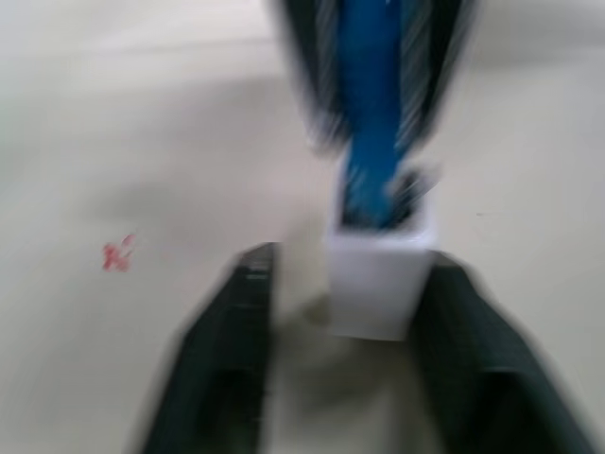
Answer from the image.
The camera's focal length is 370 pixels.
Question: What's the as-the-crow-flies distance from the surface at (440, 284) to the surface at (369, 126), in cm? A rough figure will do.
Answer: roughly 4 centimetres

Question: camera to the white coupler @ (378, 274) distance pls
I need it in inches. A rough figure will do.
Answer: The white coupler @ (378, 274) sits about 3 inches away.

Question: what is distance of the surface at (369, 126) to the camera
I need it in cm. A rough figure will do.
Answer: Around 7 centimetres.

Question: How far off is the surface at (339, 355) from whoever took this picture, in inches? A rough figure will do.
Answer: 3 inches from the camera.

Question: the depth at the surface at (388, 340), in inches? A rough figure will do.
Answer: 3 inches, roughly.

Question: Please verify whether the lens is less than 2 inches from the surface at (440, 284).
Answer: no

